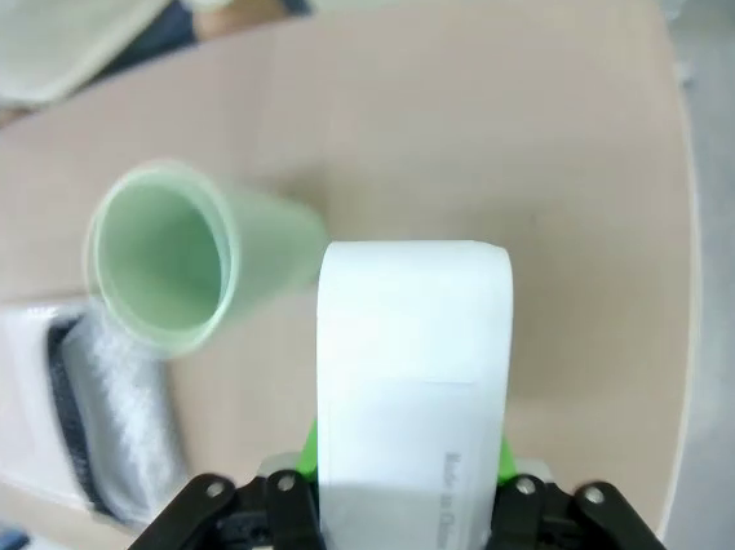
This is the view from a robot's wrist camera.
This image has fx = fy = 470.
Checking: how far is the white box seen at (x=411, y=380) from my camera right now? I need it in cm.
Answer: 10.3 cm
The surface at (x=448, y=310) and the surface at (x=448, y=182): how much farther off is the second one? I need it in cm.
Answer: 18.2 cm
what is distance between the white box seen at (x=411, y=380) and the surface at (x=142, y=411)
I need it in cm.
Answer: 28.4 cm
